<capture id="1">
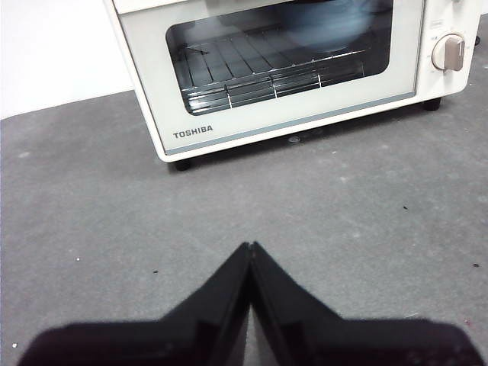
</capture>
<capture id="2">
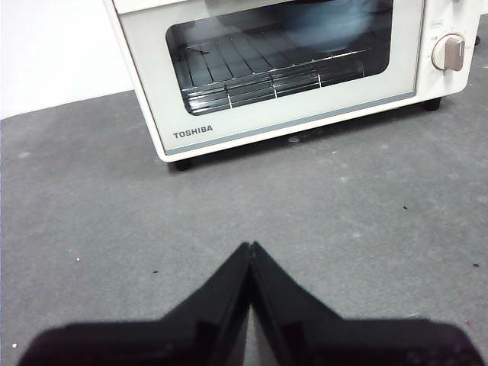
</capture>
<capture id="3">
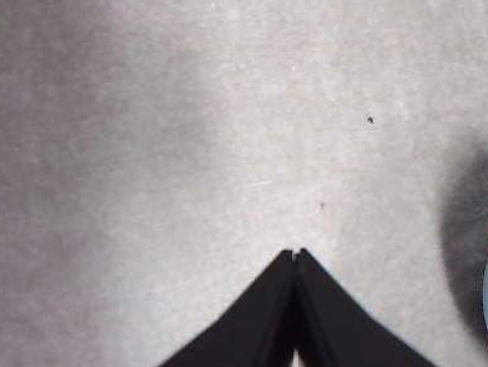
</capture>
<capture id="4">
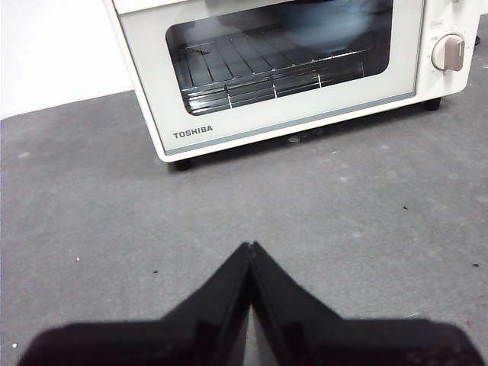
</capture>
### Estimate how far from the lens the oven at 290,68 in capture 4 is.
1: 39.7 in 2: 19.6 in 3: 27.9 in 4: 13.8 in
4: 13.8 in

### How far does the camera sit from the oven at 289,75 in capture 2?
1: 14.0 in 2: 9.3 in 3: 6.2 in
1: 14.0 in

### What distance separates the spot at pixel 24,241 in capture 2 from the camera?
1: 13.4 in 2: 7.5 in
1: 13.4 in

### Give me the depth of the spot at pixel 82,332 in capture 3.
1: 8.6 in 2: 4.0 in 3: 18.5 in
1: 8.6 in

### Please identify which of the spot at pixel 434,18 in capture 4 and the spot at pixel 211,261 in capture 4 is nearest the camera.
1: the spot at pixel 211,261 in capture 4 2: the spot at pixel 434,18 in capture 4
1: the spot at pixel 211,261 in capture 4

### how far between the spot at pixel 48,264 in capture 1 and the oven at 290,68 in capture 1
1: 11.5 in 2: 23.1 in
1: 11.5 in

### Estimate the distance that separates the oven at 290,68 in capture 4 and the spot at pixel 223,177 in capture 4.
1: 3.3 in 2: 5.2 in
2: 5.2 in

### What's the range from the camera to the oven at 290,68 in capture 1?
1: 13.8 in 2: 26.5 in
1: 13.8 in

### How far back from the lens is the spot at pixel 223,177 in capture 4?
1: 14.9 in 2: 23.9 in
1: 14.9 in

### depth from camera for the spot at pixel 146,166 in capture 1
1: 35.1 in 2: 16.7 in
2: 16.7 in

